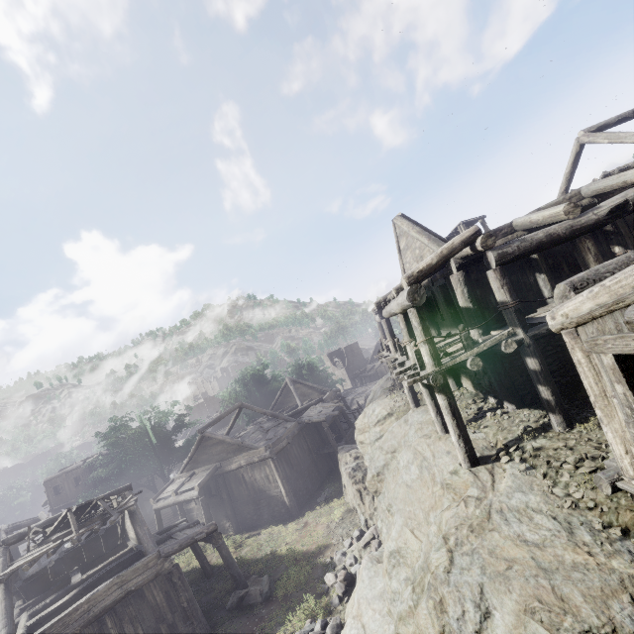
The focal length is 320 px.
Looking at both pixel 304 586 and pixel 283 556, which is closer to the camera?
pixel 304 586

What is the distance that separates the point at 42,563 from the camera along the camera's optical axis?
75.4ft

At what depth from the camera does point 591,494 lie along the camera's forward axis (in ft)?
18.1

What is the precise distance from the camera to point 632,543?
15.1ft

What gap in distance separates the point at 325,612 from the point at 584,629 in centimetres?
1032

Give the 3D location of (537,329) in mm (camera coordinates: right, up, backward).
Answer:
(5579, -313, -8023)

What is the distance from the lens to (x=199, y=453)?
78.0 feet

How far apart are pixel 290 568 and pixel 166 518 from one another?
2629 cm

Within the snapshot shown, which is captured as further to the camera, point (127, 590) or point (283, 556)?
point (283, 556)

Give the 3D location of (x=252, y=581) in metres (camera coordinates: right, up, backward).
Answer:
(-2.98, -12.17, -14.56)

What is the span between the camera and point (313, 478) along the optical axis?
24.4 meters

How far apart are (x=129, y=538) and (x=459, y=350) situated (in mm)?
20055

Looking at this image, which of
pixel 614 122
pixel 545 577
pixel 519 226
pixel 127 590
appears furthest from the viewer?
pixel 614 122

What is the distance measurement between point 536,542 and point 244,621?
1310 centimetres

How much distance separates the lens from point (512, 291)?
8242mm

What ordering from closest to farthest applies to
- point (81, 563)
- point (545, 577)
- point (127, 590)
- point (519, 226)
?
point (545, 577)
point (519, 226)
point (127, 590)
point (81, 563)

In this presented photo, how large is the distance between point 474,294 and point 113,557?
67.3 feet

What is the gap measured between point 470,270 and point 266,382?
127 feet

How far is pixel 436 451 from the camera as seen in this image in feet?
32.9

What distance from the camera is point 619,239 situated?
9891mm

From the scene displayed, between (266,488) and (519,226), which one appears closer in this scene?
(519,226)

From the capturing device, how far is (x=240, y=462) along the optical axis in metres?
22.3

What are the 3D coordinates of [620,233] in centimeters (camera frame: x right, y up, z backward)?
(953, 263, -995)
